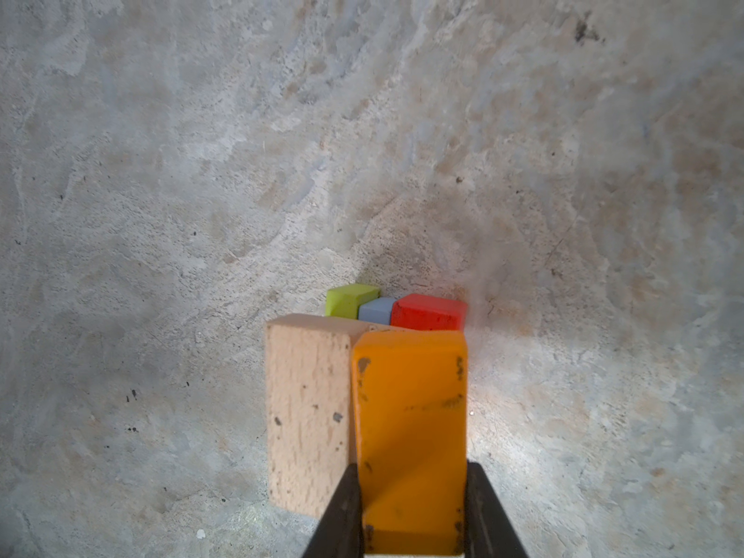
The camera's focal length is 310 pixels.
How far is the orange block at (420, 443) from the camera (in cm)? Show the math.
Physical size ≈ 2.8 cm
Endpoints: (356, 443), (465, 443)
Apparent size = 465 - 356 = 109 px
Distance = focal length × physical size / apparent size = 310 × 2.8 / 109 = 8.0 cm
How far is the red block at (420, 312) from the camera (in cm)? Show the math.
Physical size ≈ 3.0 cm
Endpoints: (392, 307), (465, 320)
Apparent size = √((465 - 392)² + (320 - 307)²) = 74 px
Distance = focal length × physical size / apparent size = 310 × 3.0 / 74 = 12.6 cm
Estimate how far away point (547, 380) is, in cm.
15.0
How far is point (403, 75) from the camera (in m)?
0.146
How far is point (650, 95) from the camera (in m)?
0.125
